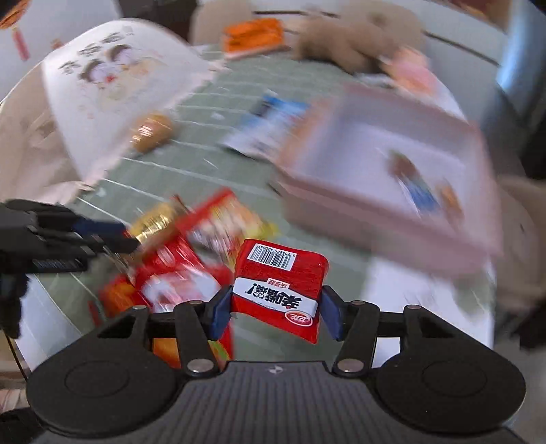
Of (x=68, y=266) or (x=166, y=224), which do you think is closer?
(x=68, y=266)

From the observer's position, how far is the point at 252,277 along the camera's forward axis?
0.128m

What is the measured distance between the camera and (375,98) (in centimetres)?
29.1

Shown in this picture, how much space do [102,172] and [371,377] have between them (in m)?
0.447

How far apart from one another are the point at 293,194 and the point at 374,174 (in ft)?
0.440

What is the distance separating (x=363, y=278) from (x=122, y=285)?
24.3 cm

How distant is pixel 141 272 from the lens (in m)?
0.232

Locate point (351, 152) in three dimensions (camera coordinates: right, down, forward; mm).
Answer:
(100, -101, 314)

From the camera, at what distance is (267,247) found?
141 millimetres

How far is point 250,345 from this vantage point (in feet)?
0.663

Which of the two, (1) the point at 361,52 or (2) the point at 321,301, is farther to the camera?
(1) the point at 361,52

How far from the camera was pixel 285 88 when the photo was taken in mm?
419

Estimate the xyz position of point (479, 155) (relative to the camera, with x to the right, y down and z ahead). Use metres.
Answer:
(0.249, -0.090, 0.227)

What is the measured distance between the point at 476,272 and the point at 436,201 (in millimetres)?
114

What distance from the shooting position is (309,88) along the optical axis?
41.5 cm

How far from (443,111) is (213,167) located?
318mm

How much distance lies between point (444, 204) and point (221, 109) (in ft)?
1.218

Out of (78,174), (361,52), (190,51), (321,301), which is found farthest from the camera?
(190,51)

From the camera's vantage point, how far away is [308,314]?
114 mm

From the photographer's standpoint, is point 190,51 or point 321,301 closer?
point 321,301

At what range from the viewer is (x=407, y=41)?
72.0 cm

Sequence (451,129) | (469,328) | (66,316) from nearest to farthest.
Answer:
1. (469,328)
2. (66,316)
3. (451,129)

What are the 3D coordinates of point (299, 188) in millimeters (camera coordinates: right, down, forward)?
(19, -34, 211)
